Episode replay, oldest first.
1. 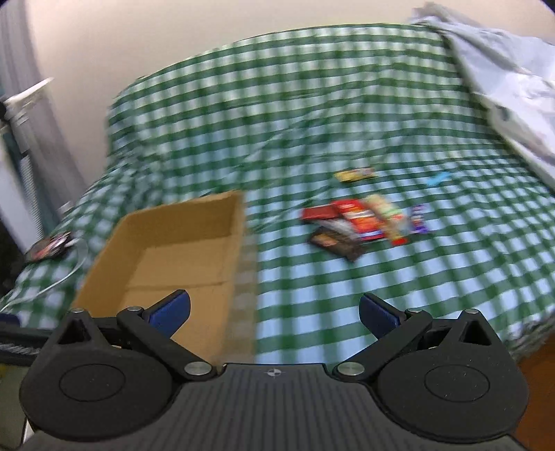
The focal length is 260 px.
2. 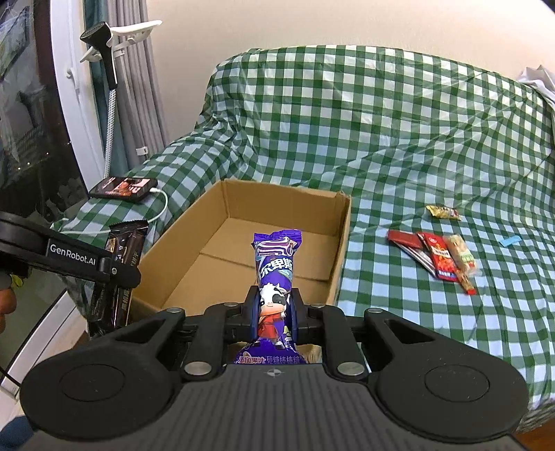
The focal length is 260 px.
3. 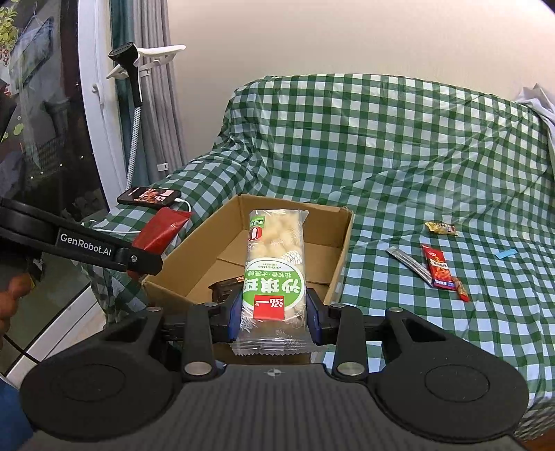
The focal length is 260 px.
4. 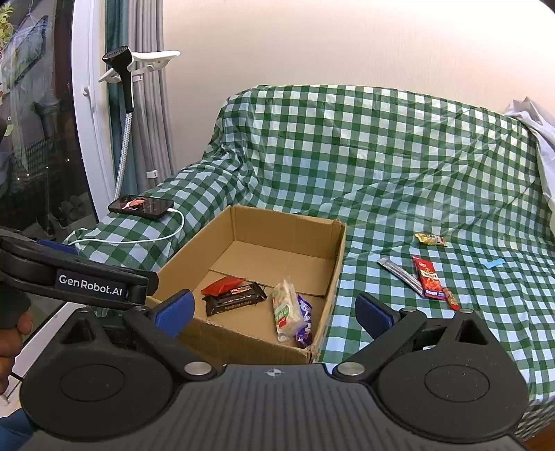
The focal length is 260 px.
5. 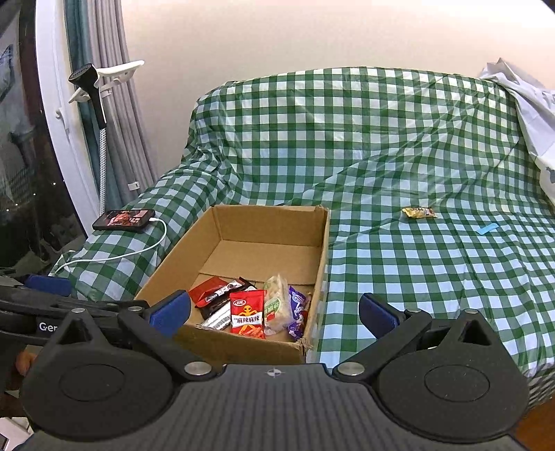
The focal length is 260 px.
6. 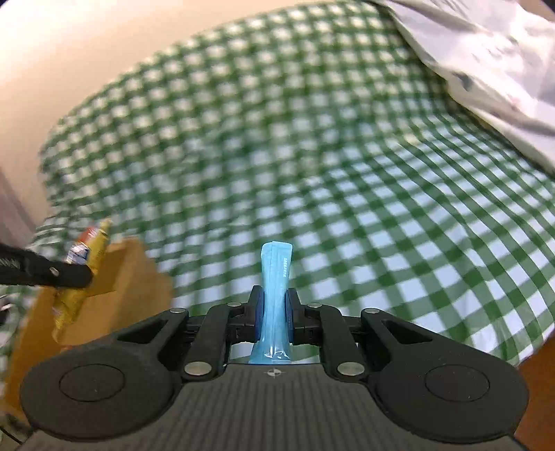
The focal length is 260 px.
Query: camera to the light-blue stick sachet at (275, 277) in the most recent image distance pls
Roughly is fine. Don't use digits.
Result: fourteen centimetres
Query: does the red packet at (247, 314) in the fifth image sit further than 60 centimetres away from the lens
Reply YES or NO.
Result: NO
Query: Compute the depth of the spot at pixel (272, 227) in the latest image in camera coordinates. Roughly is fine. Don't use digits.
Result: fifty centimetres
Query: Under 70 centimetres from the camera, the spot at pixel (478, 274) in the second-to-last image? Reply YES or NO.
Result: YES
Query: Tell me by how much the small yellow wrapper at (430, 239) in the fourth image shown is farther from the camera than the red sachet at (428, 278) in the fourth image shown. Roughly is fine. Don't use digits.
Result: eleven centimetres
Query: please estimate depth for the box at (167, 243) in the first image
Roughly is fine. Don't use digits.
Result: fifty-seven centimetres
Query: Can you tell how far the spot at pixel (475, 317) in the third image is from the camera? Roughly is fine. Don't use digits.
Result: thirty-nine centimetres
